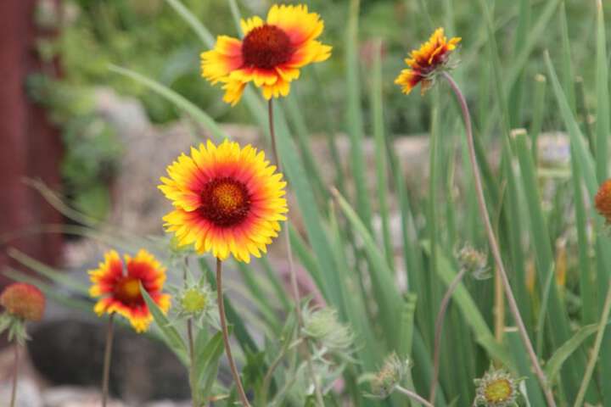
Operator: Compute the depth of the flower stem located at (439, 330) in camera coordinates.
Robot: 85.9 cm
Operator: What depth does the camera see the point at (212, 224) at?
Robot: 79.0 cm
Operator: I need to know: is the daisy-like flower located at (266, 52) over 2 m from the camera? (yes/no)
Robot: No
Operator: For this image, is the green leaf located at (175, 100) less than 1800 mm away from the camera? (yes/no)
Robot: Yes
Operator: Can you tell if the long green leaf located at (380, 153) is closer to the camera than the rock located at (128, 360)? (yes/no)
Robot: Yes
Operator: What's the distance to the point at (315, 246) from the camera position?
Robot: 102.4 cm
